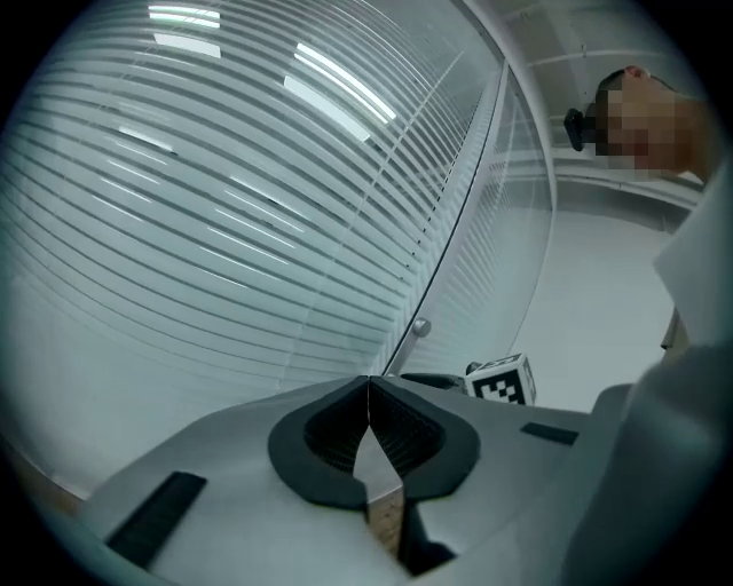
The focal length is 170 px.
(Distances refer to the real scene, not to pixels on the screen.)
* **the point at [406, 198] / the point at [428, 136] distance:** 11.7 cm
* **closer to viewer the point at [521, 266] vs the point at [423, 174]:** The point at [423, 174]
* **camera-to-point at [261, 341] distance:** 17.7 cm
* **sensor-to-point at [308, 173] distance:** 15.7 cm
